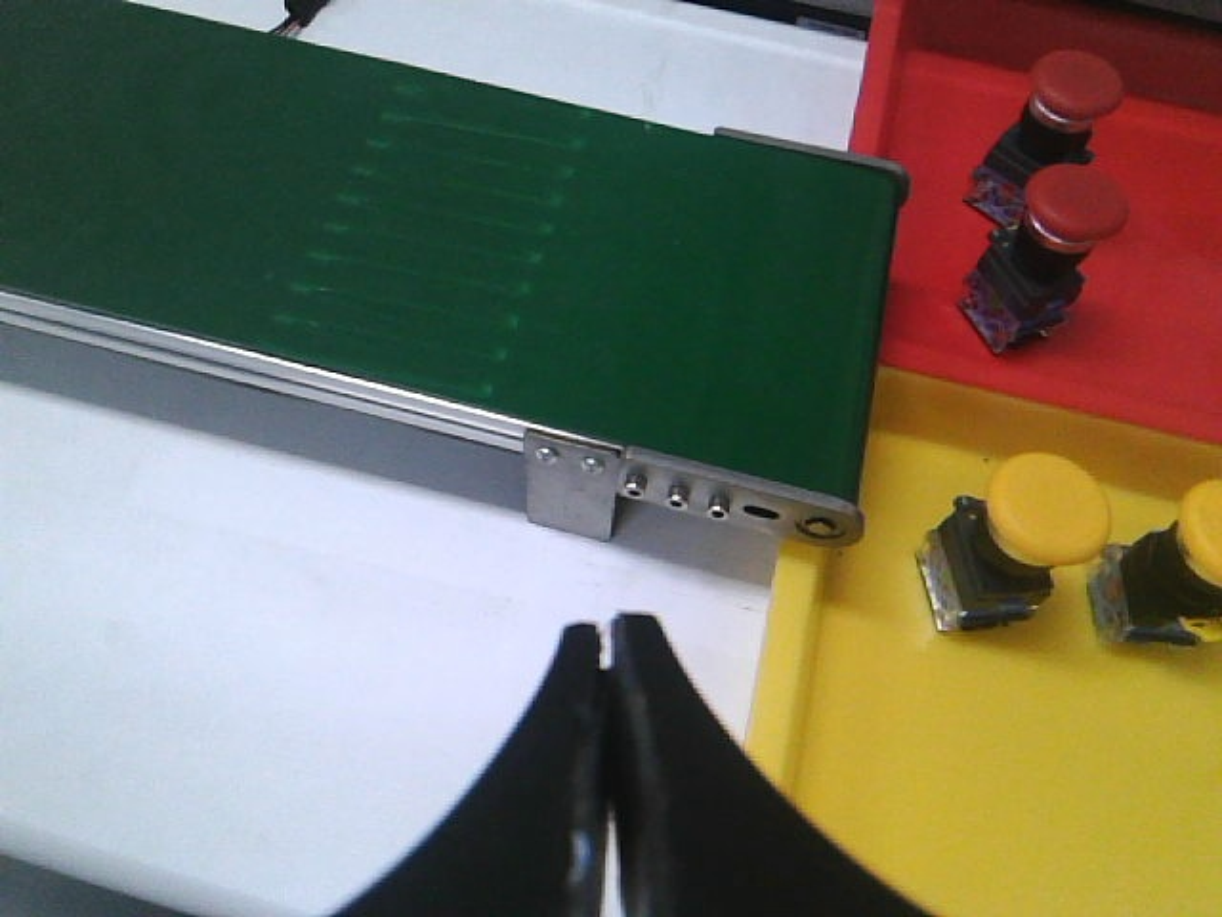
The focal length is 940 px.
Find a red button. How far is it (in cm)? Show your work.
Pixel: (1079, 86)
Opposite edges: (1033, 85), (1121, 85)
Size in the image = 1121 - 1033 = 88 px
Physical size ~ 3.6 cm
Depth = focal length * physical size / size in the image = 940 * 3.6 / 88 = 38.5 cm
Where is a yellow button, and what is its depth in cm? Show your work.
Pixel: (1051, 516)
Opposite edges: (989, 515), (1107, 501)
Size in the image = sqrt((1107 - 989)**2 + (515 - 501)**2) = 119 px
Physical size ~ 3.7 cm
Depth = focal length * physical size / size in the image = 940 * 3.7 / 119 = 29.2 cm
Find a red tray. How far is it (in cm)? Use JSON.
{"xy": [1135, 358], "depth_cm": 41.4}
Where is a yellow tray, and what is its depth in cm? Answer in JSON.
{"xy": [1024, 768], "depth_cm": 32.5}
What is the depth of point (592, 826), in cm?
7.4
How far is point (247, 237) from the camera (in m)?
0.34
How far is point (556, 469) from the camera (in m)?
0.32
